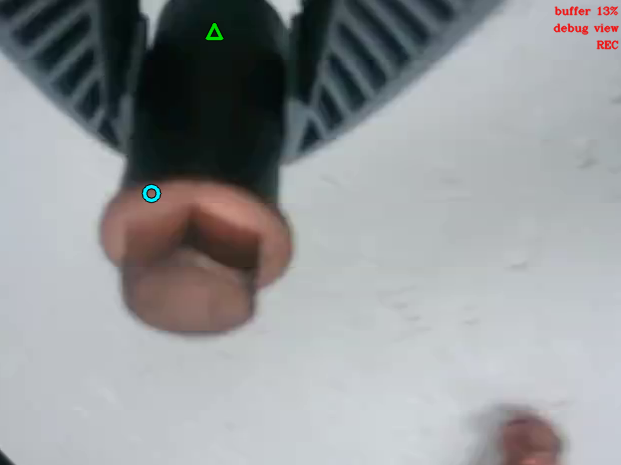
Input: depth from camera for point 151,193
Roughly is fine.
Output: 9cm
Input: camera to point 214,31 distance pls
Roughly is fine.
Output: 11cm
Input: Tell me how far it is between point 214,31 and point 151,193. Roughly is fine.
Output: 5cm
